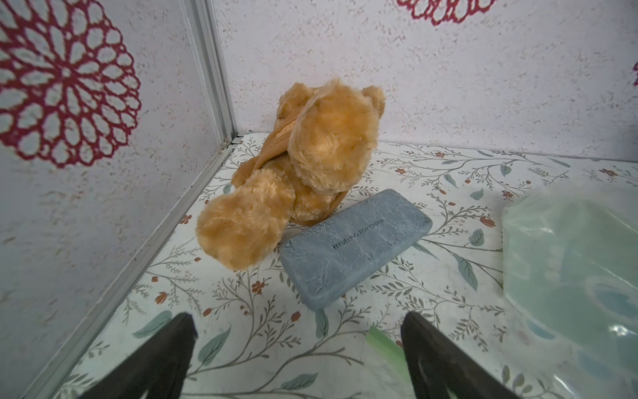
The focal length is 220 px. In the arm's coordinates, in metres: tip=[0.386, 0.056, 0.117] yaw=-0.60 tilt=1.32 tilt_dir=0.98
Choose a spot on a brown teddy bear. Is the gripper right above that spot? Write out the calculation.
Brown teddy bear: pixel (293, 183)
Spot straight below the gripper: (310, 387)
Offset right in the image ≈ -0.012 m
Offset up in the image ≈ 0.149 m
Image right, in the arm's axes = (cos(yaw), sin(yaw)) = (cos(-0.60), sin(-0.60)) = (0.825, -0.565)
Image up, in the arm's axes = (-sin(yaw), cos(yaw)) = (0.565, 0.825)
Move = offset right · image right + offset up · image up = -0.012 · (0.825, -0.565) + 0.149 · (0.565, 0.825) = (0.074, 0.130) m
Goal = tip + move = (0.386, 0.056) + (0.074, 0.130) = (0.460, 0.186) m
Length of the move = √(0.074² + 0.130²) = 0.150 m
Lined up (within 0.02 m)? 0.150 ≥ 0.02, so no
